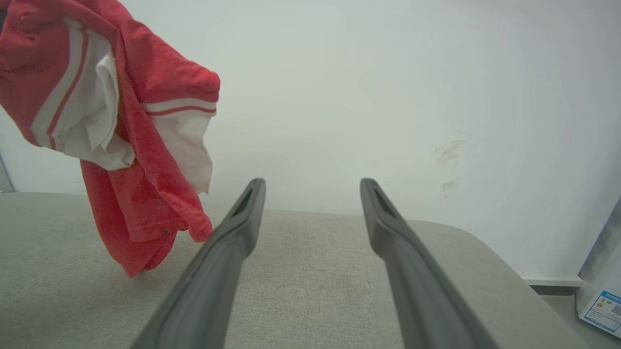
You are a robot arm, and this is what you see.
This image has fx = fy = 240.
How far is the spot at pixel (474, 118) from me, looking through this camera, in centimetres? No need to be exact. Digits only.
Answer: 58
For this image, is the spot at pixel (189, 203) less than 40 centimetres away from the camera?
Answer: yes
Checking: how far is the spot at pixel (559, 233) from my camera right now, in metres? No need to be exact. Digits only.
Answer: 0.67
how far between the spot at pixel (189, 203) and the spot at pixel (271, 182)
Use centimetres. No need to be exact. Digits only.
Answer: 46
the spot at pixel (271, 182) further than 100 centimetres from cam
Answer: no
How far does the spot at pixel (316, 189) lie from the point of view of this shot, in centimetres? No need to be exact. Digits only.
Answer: 67
